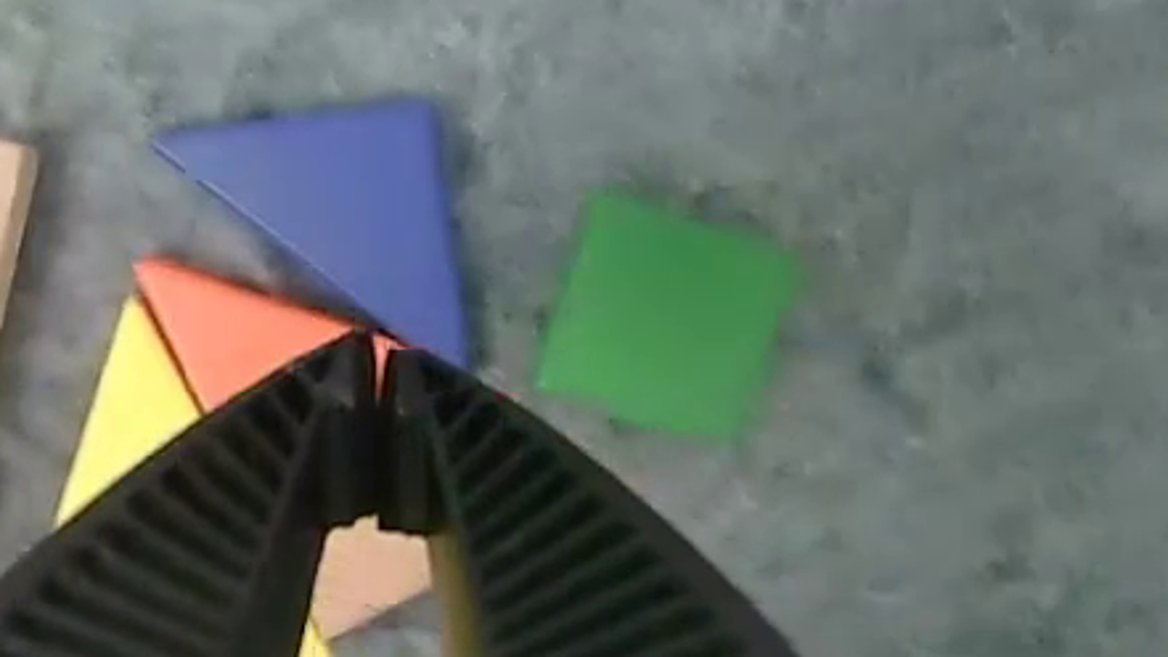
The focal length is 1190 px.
The physical width of the green square @ 666,311 comes out to 1.5 in.
The distance between the lens and the green square @ 666,311 is 7.7 in.
From the lens, the blue triangle @ 348,210 is about 7.5 in away.
